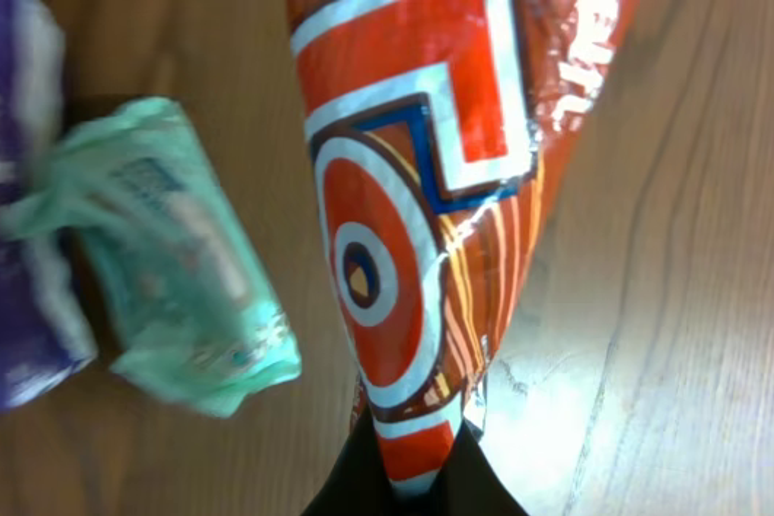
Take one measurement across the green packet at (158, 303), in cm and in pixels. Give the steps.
Actual size ≈ 10.7 cm
Endpoints: (73, 133), (214, 414)
Apparent size = sqrt((214 - 73)^2 + (414 - 133)^2) = 314 px
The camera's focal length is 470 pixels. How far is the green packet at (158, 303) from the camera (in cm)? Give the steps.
Depth = focal length * actual size / apparent size = 470 * 10.7 / 314 = 16.0 cm
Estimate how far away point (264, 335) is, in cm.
16.9
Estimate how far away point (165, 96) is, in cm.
19.6
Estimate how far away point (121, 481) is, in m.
0.190
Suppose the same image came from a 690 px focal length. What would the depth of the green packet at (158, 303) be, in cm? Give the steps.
Depth = focal length * actual size / apparent size = 690 * 10.7 / 314 = 23.5 cm
